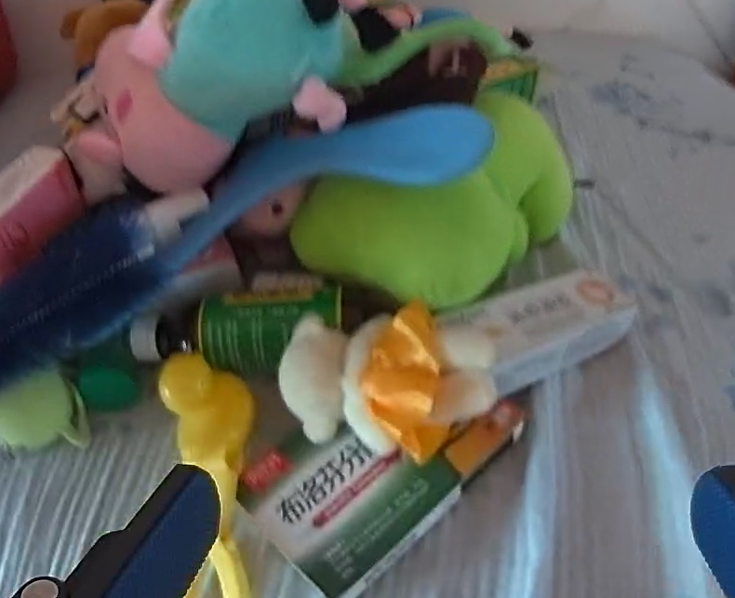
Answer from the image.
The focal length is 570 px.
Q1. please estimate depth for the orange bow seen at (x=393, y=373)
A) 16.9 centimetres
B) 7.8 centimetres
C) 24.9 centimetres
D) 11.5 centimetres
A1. C

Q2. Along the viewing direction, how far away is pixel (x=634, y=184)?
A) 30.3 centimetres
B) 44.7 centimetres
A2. B

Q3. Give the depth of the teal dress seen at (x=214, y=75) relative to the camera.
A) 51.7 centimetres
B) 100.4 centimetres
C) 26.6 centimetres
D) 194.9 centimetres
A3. C

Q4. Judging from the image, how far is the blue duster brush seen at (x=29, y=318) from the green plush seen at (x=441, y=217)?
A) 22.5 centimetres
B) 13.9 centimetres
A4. A

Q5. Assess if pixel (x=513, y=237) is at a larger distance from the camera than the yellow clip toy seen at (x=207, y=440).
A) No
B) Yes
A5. B

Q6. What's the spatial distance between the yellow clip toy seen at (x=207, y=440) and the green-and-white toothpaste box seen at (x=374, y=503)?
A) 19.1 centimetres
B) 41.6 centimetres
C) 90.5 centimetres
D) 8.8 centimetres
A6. D

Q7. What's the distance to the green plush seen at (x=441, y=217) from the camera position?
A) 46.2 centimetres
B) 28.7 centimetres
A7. B

